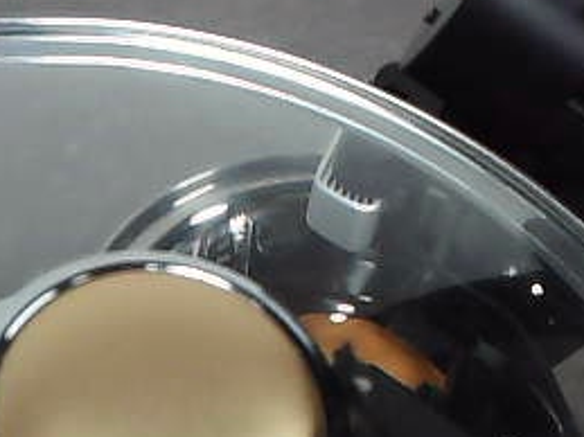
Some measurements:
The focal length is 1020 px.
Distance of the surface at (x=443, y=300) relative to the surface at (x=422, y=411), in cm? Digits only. 13
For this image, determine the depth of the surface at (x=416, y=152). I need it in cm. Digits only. 23
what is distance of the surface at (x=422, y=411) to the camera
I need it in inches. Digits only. 4
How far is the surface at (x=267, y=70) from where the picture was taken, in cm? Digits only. 23
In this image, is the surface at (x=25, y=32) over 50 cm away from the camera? No.
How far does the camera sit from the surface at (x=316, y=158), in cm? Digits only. 23
